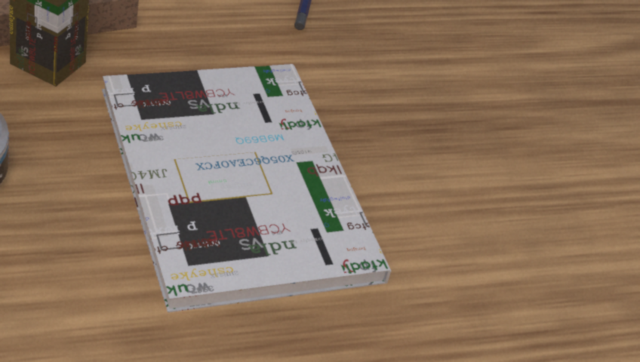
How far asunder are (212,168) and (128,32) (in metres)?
0.171

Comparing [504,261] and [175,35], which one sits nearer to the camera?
[504,261]

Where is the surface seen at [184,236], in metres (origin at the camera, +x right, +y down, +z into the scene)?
(-0.085, 0.035, 0.751)

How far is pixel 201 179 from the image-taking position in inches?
31.18

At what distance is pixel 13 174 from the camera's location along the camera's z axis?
783 millimetres

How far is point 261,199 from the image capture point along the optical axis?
78.8 centimetres

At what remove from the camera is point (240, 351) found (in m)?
0.709

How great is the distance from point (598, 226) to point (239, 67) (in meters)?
0.285

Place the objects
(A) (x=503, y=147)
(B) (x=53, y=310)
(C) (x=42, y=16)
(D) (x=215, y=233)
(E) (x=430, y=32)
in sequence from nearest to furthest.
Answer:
(B) (x=53, y=310) → (D) (x=215, y=233) → (C) (x=42, y=16) → (A) (x=503, y=147) → (E) (x=430, y=32)

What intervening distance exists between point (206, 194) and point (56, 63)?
0.155 m

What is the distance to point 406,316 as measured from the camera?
2.469 feet

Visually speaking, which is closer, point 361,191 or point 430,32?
point 361,191

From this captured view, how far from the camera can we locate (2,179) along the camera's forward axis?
0.769 metres

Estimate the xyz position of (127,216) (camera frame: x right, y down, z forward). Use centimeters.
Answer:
(-12.4, 2.3, 77.3)

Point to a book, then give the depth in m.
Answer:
(238, 187), 0.792 m

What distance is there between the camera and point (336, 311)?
2.444 feet

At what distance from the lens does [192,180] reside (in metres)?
0.789
